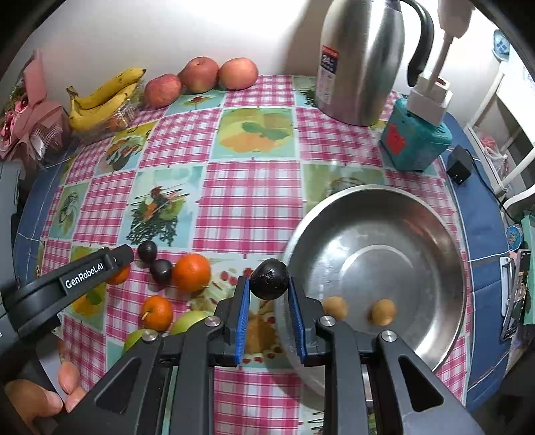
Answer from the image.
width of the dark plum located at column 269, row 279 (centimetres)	2.6
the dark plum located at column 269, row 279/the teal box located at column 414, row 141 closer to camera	dark plum
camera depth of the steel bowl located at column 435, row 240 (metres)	0.189
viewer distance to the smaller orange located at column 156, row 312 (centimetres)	16.8
